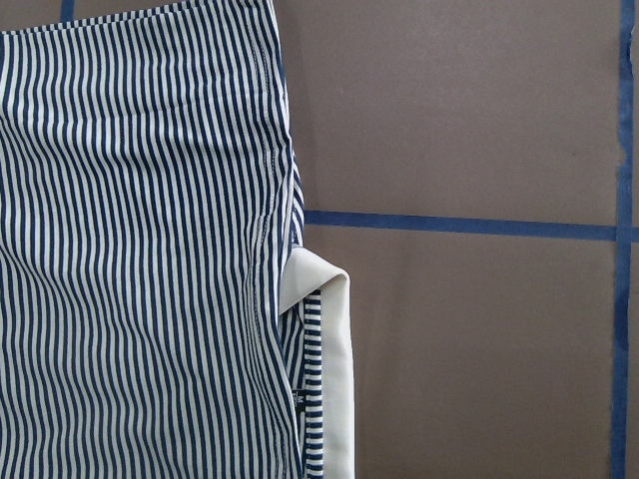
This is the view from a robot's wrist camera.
estimated depth of pixel (292, 463): 0.289 meters
camera depth of pixel (290, 224): 0.300 meters
depth of pixel (463, 403): 0.302 meters
line length pixel (290, 224) to pixel (292, 463): 0.151 meters
camera range to pixel (459, 181): 0.313 meters
